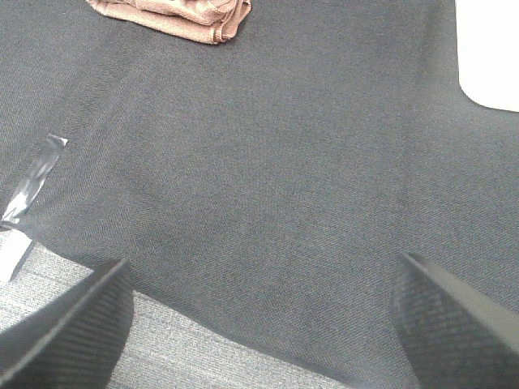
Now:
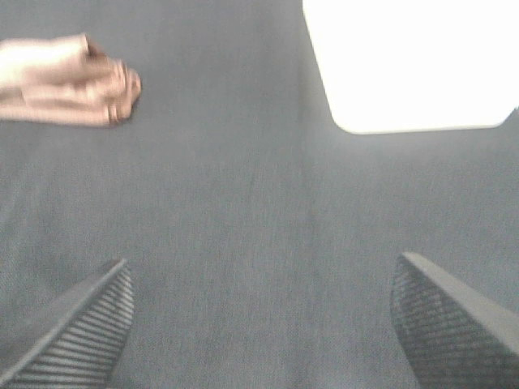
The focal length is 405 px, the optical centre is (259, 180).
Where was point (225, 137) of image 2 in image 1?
[329, 81]
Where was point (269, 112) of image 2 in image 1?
[384, 61]
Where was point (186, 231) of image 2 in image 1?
[269, 173]
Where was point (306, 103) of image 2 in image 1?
[429, 58]
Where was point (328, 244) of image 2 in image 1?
[417, 224]
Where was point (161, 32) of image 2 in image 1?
out of view
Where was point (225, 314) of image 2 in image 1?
[292, 267]
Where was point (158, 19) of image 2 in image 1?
out of view
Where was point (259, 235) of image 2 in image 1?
[343, 196]
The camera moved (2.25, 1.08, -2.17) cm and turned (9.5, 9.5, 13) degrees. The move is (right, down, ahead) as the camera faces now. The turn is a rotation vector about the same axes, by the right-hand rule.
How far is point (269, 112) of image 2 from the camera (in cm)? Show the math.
In image 1: (384, 61)
Lens distortion: small
Corrected for the turn = (384, 61) rotated by (-9.5, -9.5, -13) degrees = (290, 117)
Disparity in x = 290 - 269 = 21 px
Pixels from centre = 290 - 259 = 31 px
Depth = (focal length · move right - pixels from centre · move ahead) / disparity = (405 · 2.25 - 31 · (-2.17)) / 21 = (911.25 - (-67.27)) / 21 = 978.52 / 21 = 46.6 cm
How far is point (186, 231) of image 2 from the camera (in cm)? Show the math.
In image 1: (269, 173)
Lens distortion: small
Corrected for the turn = (269, 173) rotated by (-9.5, -9.5, -13) degrees = (207, 246)
Disparity in x = 207 - 186 = 21 px
Pixels from centre = 207 - 259 = -52 px
Depth = (focal length · move right - pixels from centre · move ahead) / disparity = (405 · 2.25 - (-52) · (-2.17)) / 21 = (911.25 - 112.84) / 21 = 798.41 / 21 = 38.0 cm
